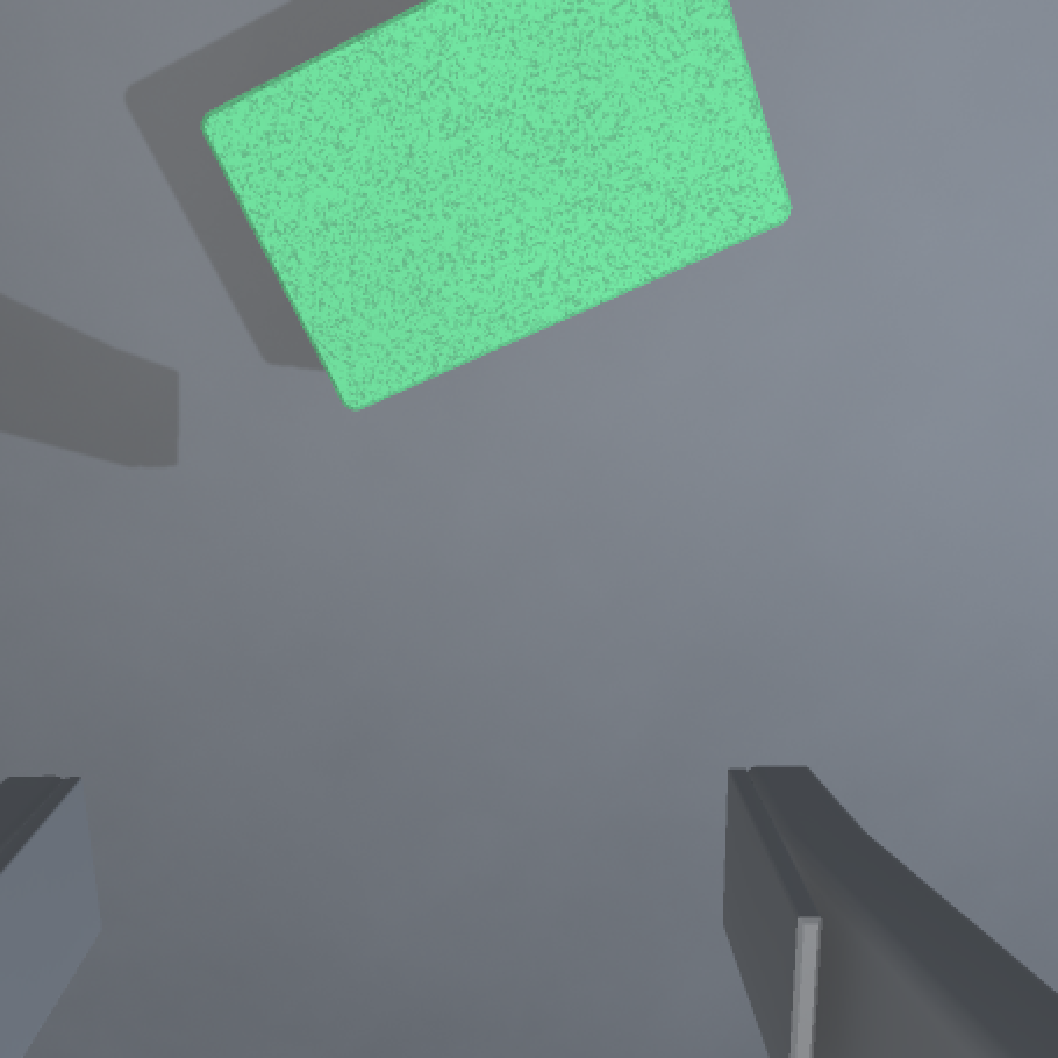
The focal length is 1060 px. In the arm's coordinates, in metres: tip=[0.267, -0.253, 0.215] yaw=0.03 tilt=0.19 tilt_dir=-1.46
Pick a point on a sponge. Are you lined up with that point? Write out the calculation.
Sponge: pixel (496, 173)
Going straight down, the gripper lands at: (439, 471)
Gap right in the image ≈ 0.015 m
Gap up in the image ≈ 0.074 m
Image right, in the arm's axes = (cos(yaw), sin(yaw)) = (cos(0.03), sin(0.03)) = (1.000, 0.030)
Image up, in the arm's axes = (-sin(yaw), cos(yaw)) = (-0.030, 1.000)
Move = gap right * image right + gap up * image up = 0.015 * (1.000, 0.030) + 0.074 * (-0.030, 1.000) = (0.013, 0.074) m
New position = tip + move = (0.267, -0.253) + (0.013, 0.074) = (0.280, -0.179) m
Length of the move = sqrt(0.013^2 + 0.074^2) = 0.075 m
Lined up (within 0.02 m)? 0.075 >= 0.02, so no
